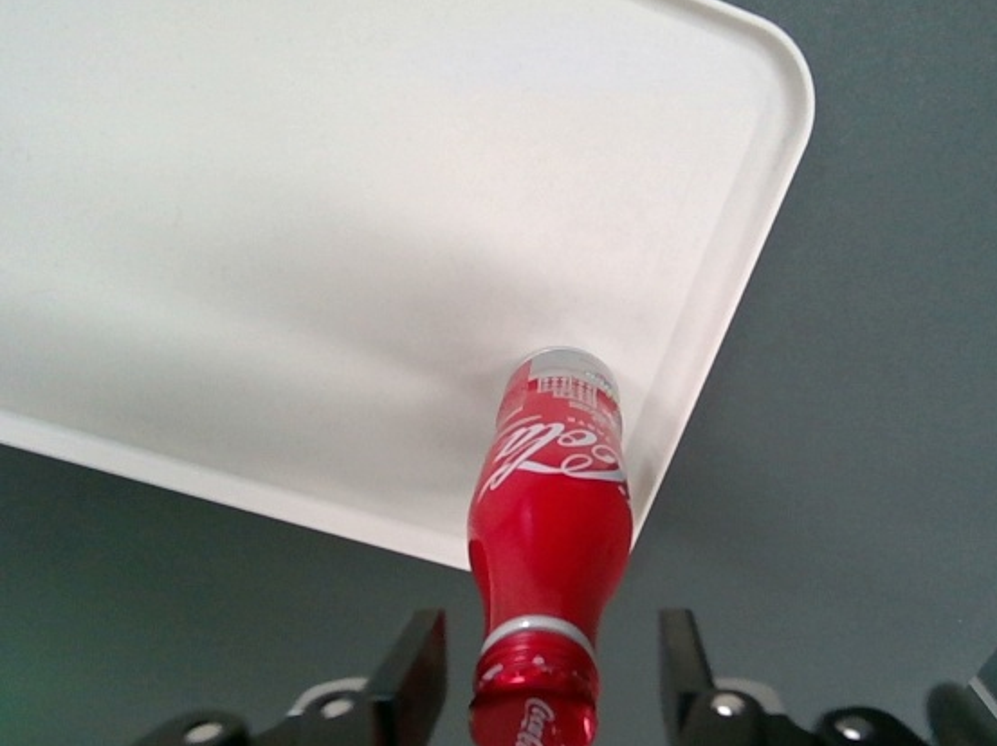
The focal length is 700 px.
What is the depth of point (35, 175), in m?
0.262
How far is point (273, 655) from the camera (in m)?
0.355
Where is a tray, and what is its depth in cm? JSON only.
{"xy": [271, 242], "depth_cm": 27.5}
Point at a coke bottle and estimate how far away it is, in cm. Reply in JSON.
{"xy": [547, 548], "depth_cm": 17.3}
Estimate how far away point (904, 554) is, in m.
0.347
